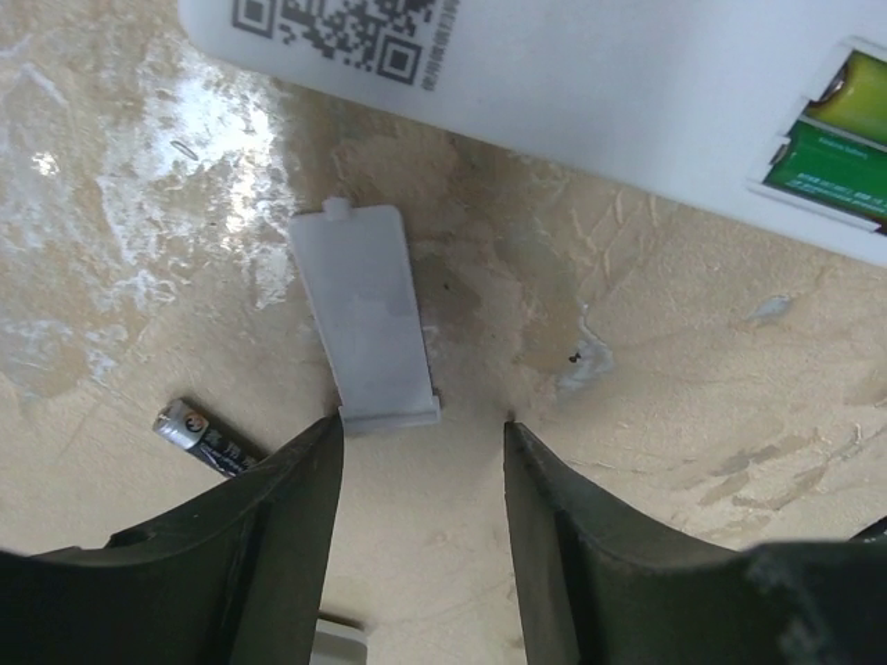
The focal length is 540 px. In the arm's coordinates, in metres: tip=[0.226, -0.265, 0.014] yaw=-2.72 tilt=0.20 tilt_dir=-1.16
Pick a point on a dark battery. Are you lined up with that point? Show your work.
Dark battery: at (180, 423)
Going straight down, the gripper lands at: (422, 423)
Gap right in the picture: about -0.059 m
Gap up in the picture: about 0.009 m
Picture right, in the arm's axes = (cos(yaw), sin(yaw)) = (cos(-2.72), sin(-2.72)) = (-0.912, -0.409)
Picture up, in the arm's axes = (-sin(yaw), cos(yaw)) = (0.409, -0.912)
Move = gap right * picture right + gap up * picture up = -0.059 * (-0.912, -0.409) + 0.009 * (0.409, -0.912) = (0.057, 0.016) m
Target = tip + move = (0.226, -0.265) + (0.057, 0.016) = (0.283, -0.249) m
Length of the move = sqrt(0.057^2 + 0.016^2) = 0.059 m
Lined up (within 0.02 m)? 0.059 >= 0.02, so no
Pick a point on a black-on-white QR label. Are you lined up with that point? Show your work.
Black-on-white QR label: at (395, 40)
Going straight down, the gripper lands at: (422, 423)
Gap right in the picture: about 0.000 m
Gap up in the picture: about 0.097 m
Picture right, in the arm's axes = (cos(yaw), sin(yaw)) = (cos(-2.72), sin(-2.72)) = (-0.912, -0.409)
Picture up, in the arm's axes = (-sin(yaw), cos(yaw)) = (0.409, -0.912)
Move = gap right * picture right + gap up * picture up = 0.000 * (-0.912, -0.409) + 0.097 * (0.409, -0.912) = (0.040, -0.088) m
Target = tip + move = (0.226, -0.265) + (0.040, -0.088) = (0.266, -0.353) m
Length of the move = sqrt(0.040^2 + (-0.088)^2) = 0.097 m
Lined up (within 0.02 m)? 0.097 >= 0.02, so no
